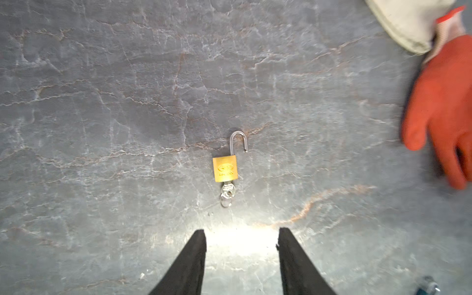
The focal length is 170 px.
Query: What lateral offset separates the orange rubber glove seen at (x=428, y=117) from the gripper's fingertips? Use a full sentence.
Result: The lateral shift required before the jaws line up with the orange rubber glove seen at (x=428, y=117) is 23.7 cm to the right.
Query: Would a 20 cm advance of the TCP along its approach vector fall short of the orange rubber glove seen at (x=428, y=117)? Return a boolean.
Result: False
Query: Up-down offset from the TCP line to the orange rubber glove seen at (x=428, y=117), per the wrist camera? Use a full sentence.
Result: The TCP, moving up or down in the tool frame to center on the orange rubber glove seen at (x=428, y=117), needs to go 2.5 cm up.
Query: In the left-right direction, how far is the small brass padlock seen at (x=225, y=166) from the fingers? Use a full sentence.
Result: To line the gripper up with the small brass padlock seen at (x=225, y=166), it needs to move 1.2 cm to the left.
